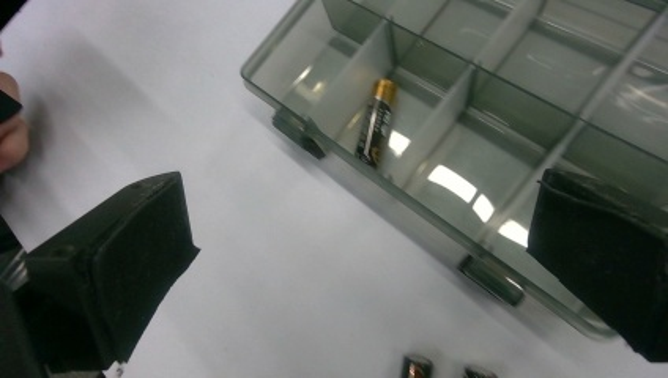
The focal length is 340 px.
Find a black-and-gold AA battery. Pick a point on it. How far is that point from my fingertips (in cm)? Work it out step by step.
Where the fingertips would meet: pixel (360, 215), depth ≈ 11.2 cm
Black-and-gold AA battery: pixel (374, 134), depth ≈ 18.1 cm
Forward = object depth − fingertip depth = 18.1 − 11.2 = 6.9 cm
Right of the fingertips ≈ 1.3 cm
Down from the fingertips ≈ -3.8 cm
Distance = √(forward² + right² + down²) = √(6.9² + 1.3² + (-3.8)²) = 8.0 cm
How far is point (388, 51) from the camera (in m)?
0.177
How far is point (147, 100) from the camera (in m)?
0.245
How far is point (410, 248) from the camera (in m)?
0.172
